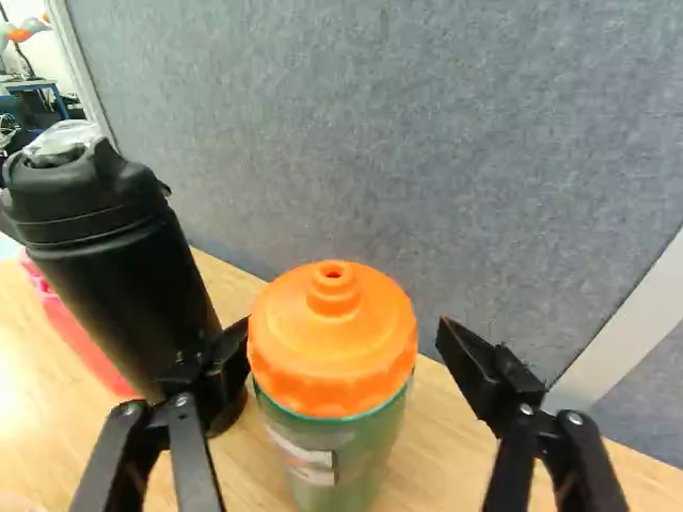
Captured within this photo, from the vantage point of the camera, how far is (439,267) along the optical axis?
0.283 m

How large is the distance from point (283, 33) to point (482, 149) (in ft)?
0.724

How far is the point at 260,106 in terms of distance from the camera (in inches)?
11.72

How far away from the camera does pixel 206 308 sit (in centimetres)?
19.3

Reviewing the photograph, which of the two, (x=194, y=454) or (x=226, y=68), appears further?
(x=226, y=68)

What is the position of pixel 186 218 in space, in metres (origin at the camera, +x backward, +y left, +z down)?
(-0.512, 0.333, -0.099)

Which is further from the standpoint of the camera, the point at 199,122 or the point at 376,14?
the point at 199,122

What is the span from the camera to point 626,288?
8.04 inches

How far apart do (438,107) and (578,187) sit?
12.5 cm

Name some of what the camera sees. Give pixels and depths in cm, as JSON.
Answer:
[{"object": "orange lid", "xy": [330, 340], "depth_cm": 8.8}, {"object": "black bottle", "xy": [118, 244], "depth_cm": 12.9}]

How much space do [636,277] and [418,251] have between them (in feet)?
0.581

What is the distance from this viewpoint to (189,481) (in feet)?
0.264

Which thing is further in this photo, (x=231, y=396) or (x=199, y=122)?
(x=199, y=122)

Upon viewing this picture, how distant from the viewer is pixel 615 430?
269mm

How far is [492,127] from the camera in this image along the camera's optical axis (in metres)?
0.199

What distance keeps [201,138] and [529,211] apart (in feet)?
1.418

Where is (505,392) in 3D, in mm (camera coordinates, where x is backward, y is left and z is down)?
(-114, -69, 56)

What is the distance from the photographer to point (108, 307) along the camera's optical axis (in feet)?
0.461
